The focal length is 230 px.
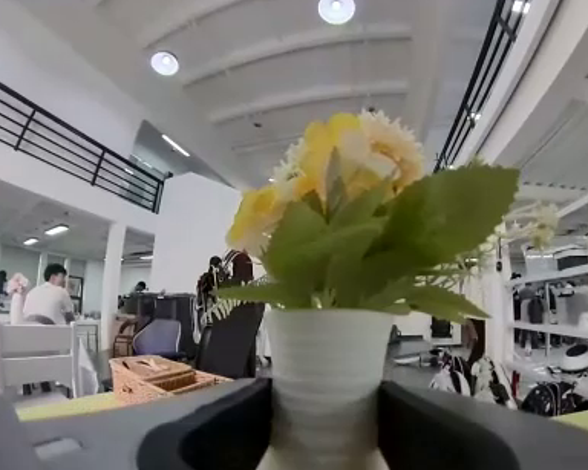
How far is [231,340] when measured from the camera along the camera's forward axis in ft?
4.278

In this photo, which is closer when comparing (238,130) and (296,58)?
(296,58)

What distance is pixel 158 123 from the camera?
484.7 centimetres

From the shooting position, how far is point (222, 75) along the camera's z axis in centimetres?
496.6

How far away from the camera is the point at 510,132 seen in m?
1.485

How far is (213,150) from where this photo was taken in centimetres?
640.6

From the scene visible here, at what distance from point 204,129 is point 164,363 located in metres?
6.787

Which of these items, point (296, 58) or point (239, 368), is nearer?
point (239, 368)

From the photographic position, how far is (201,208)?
4.250 m

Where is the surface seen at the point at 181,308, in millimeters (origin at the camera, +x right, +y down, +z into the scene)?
(-1702, 1049, 3208)

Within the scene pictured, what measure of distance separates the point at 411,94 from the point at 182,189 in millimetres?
5512

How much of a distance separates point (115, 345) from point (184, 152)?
4867mm

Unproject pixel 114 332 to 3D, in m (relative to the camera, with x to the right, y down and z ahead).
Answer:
(-2.976, 1.467, 3.102)

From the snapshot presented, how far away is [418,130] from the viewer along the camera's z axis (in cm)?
484.5

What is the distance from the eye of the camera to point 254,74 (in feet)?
16.314

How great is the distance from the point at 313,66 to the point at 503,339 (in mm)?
5989

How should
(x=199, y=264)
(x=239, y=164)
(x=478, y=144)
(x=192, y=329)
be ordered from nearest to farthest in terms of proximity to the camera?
(x=478, y=144) → (x=192, y=329) → (x=199, y=264) → (x=239, y=164)
